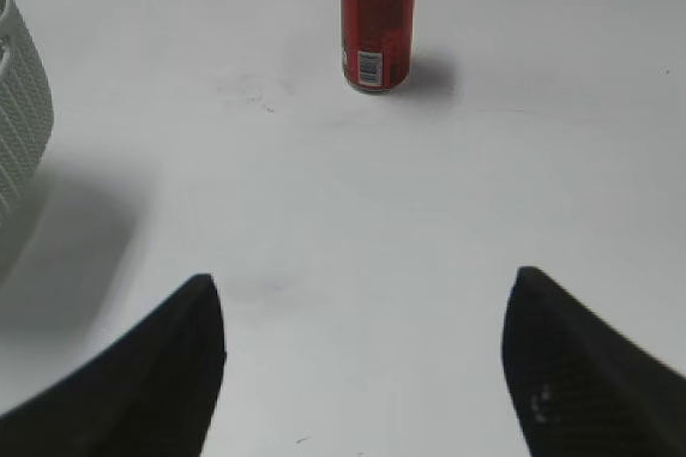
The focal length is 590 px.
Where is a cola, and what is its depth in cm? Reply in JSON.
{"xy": [378, 10], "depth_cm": 41.1}
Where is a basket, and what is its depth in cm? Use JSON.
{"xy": [11, 125], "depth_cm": 30.8}
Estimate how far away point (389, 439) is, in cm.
31.2
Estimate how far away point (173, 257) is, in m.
0.380
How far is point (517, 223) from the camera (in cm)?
39.4
